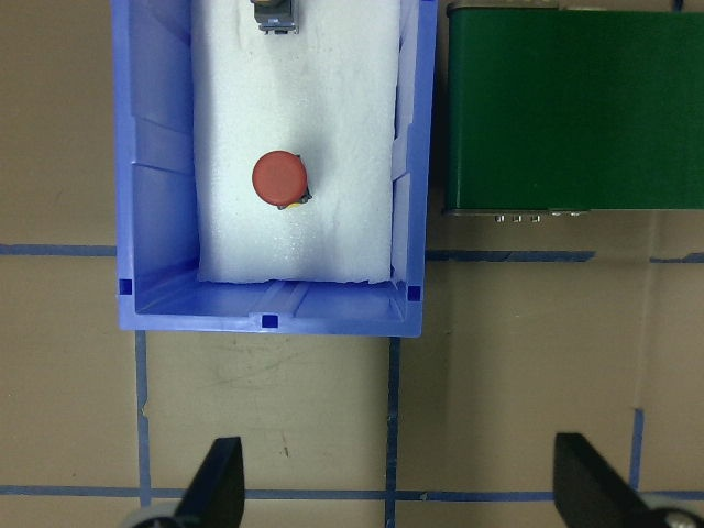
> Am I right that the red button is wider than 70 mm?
No
